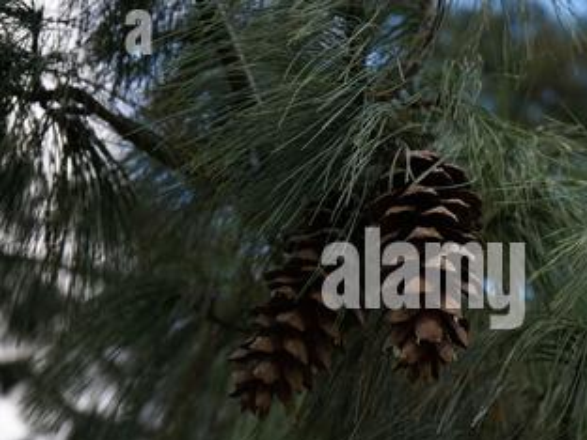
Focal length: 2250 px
the hanging pine cone located at (418,224) depth (from camera) (m):
1.43
farther target (pixel (465,62), pixel (157,395)):
pixel (157,395)
pixel (279,0) camera depth (m):
1.58
sensor-to-pixel (317,414) distance (m):
1.63
distance between pixel (465,62) and the hanging pine cone located at (418,224) (m):
0.19
